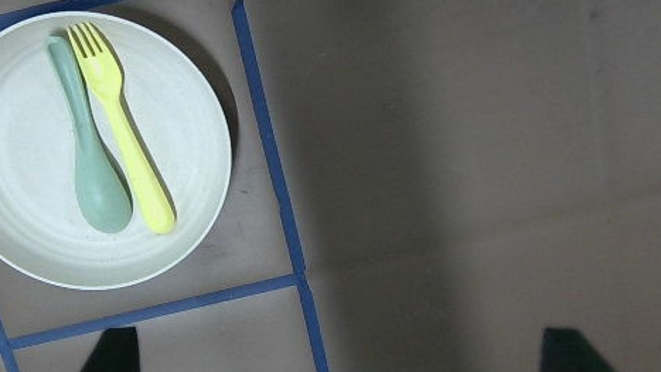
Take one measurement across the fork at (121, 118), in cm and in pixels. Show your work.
Physical span ≈ 16.4 cm
Endpoints: (81, 22), (169, 231)
Apparent span = √((169 - 81)² + (231 - 22)²) = 227 px
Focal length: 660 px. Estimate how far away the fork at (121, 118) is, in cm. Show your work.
Depth = focal length · physical span / apparent span = 660 · 16.4 / 227 = 47.7 cm
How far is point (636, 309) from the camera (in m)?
0.538
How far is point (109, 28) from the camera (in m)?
0.461
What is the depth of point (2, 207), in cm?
49.3
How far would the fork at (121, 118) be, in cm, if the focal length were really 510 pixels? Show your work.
Depth = focal length · physical span / apparent span = 510 · 16.4 / 227 = 36.8 cm
